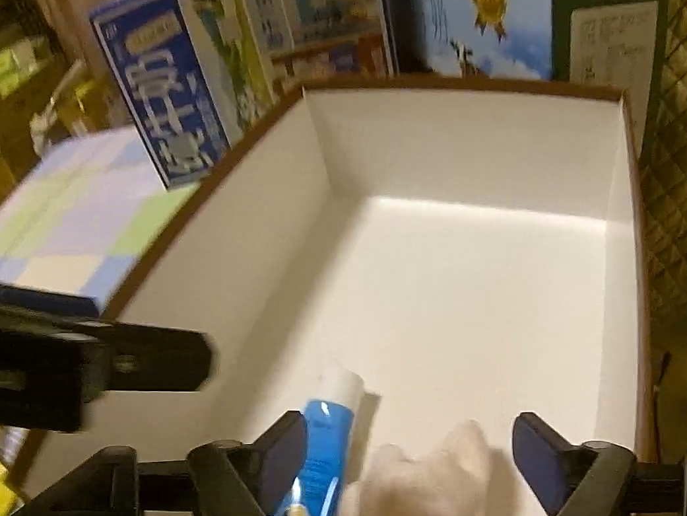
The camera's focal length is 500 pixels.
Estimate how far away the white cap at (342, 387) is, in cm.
29.3
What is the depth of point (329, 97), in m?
0.36
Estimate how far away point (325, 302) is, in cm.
35.8
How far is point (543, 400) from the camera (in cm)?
28.5
